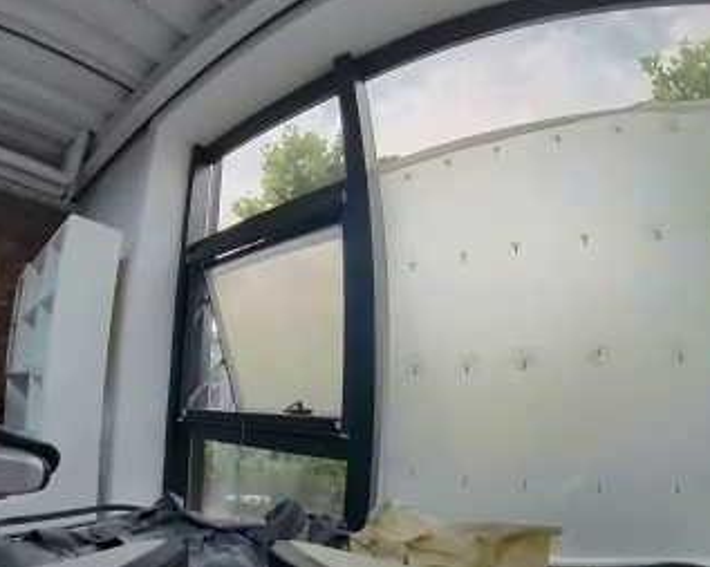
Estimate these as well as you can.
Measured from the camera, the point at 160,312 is 134.1cm away.
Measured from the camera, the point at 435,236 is 111.5cm away.
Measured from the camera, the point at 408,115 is 129.7cm away.
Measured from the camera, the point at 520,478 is 80.5cm away.
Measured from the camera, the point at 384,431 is 95.7cm away.
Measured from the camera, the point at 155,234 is 140.7cm away.
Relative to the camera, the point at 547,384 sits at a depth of 86.3cm.
